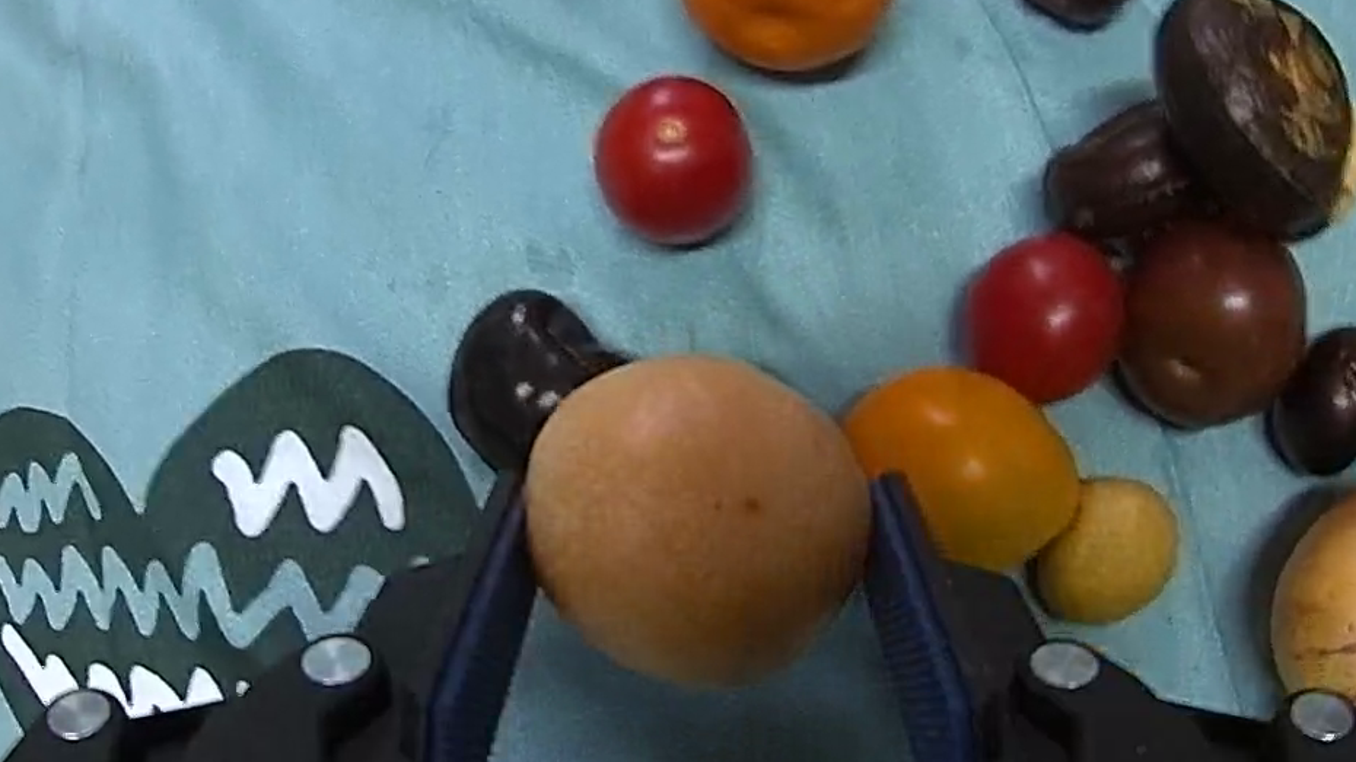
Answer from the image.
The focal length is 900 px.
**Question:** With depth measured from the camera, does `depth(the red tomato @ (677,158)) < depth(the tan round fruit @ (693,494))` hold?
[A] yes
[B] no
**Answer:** [B] no

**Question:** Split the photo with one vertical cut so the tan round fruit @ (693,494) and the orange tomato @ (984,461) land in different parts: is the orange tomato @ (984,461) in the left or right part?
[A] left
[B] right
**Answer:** [B] right

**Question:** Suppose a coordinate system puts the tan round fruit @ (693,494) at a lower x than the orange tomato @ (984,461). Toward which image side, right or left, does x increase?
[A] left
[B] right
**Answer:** [B] right

